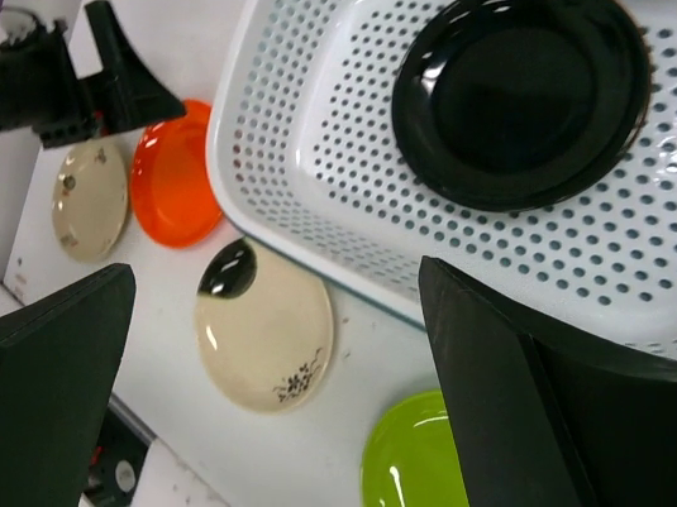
Taking the black plate located at (523,92) as the reference point, is the orange plate located at (177,210) to the right or to the left in the picture?
(A) left
(B) right
(A) left
Measured from the camera, is the orange plate located at (177,210) closer or farther than the lime green plate located at (410,465)?
(A) farther
(B) closer
(A) farther
Should the robot move its gripper left or right to get away from the white perforated bin located at (311,177)?
(A) left
(B) right
(A) left
Which way does the white perforated bin located at (311,177) have to go in the picture to reach the lime green plate located at (410,465)? Up or down?
(A) up
(B) down
(B) down
Which is it for the orange plate located at (177,210) to reach the black plate located at (523,92): farther from the camera, or closer to it?
(A) farther
(B) closer
(B) closer
Which direction, right or left, gets the orange plate located at (177,210) over to the lime green plate located at (410,465)?
(A) right
(B) left
(A) right
Direction in the image for moving the orange plate located at (177,210) to the black plate located at (523,92)? Choose up or down.
(A) up
(B) down
(A) up
